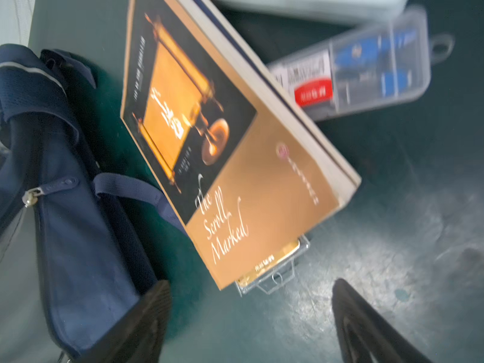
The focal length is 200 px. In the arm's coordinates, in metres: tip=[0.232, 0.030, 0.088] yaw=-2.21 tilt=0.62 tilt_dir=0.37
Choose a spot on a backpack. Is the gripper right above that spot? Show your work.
Backpack: pixel (52, 271)
Going straight down, the gripper lands at: (277, 255)
Gap right in the picture ≈ -0.217 m
Gap up in the picture ≈ -0.052 m
Picture right, in the arm's axes = (cos(yaw), sin(yaw)) = (cos(-2.21), sin(-2.21)) = (-0.597, -0.803)
Picture up, in the arm's axes = (-sin(yaw), cos(yaw)) = (0.803, -0.597)
Move = gap right * picture right + gap up * picture up = -0.217 * (-0.597, -0.803) + (-0.052) * (0.803, -0.597) = (0.088, 0.205) m
New position = tip + move = (0.232, 0.030) + (0.088, 0.205) = (0.320, 0.235) m
Length of the move = sqrt(0.088^2 + 0.205^2) = 0.223 m
Lined up (within 0.02 m)? 0.223 >= 0.02, so no
